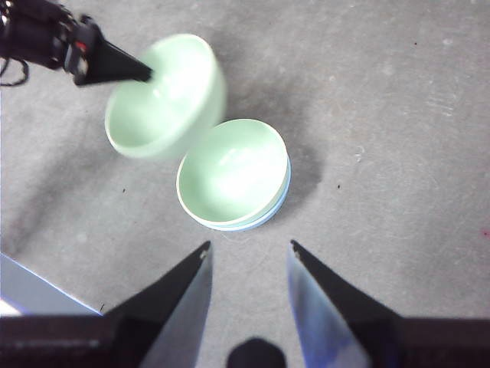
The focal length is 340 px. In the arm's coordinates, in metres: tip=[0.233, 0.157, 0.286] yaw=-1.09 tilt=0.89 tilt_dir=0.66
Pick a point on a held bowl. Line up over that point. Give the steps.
Held bowl: at (164, 95)
Going straight down, the gripper lands at: (301, 328)
Error right in the picture: about -0.161 m
Error up in the picture: about 0.286 m
Picture right, in the arm's axes = (cos(yaw), sin(yaw)) = (cos(-1.09), sin(-1.09)) = (0.462, -0.887)
Picture up, in the arm's axes = (-sin(yaw), cos(yaw)) = (0.887, 0.462)
Move = error right * picture right + error up * picture up = -0.161 * (0.462, -0.887) + 0.286 * (0.887, 0.462) = (0.179, 0.275) m
New position = tip + move = (0.233, 0.157) + (0.179, 0.275) = (0.412, 0.432) m
Length of the move = sqrt(0.179^2 + 0.275^2) = 0.328 m
Lined up before the move (within 0.02 m)? 0.328 >= 0.02, so no
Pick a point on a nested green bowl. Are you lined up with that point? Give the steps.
Nested green bowl: at (230, 172)
Going straight down, the gripper lands at: (301, 328)
Error right in the picture: about -0.075 m
Error up in the picture: about 0.179 m
Picture right, in the arm's axes = (cos(yaw), sin(yaw)) = (cos(-1.09), sin(-1.09)) = (0.462, -0.887)
Picture up, in the arm's axes = (-sin(yaw), cos(yaw)) = (0.887, 0.462)
Move = error right * picture right + error up * picture up = -0.075 * (0.462, -0.887) + 0.179 * (0.887, 0.462) = (0.124, 0.149) m
New position = tip + move = (0.233, 0.157) + (0.124, 0.149) = (0.357, 0.306) m
Length of the move = sqrt(0.124^2 + 0.149^2) = 0.194 m
Lined up (within 0.02 m)? 0.194 >= 0.02, so no
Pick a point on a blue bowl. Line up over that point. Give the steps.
Blue bowl: at (279, 202)
Going straight down, the gripper lands at: (301, 328)
Error right in the picture: about -0.013 m
Error up in the picture: about 0.123 m
Picture right, in the arm's axes = (cos(yaw), sin(yaw)) = (cos(-1.09), sin(-1.09)) = (0.462, -0.887)
Picture up, in the arm's axes = (-sin(yaw), cos(yaw)) = (0.887, 0.462)
Move = error right * picture right + error up * picture up = -0.013 * (0.462, -0.887) + 0.123 * (0.887, 0.462) = (0.103, 0.068) m
New position = tip + move = (0.233, 0.157) + (0.103, 0.068) = (0.336, 0.225) m
Length of the move = sqrt(0.103^2 + 0.068^2) = 0.123 m
Lined up before the move (within 0.02 m)? 0.123 >= 0.02, so no
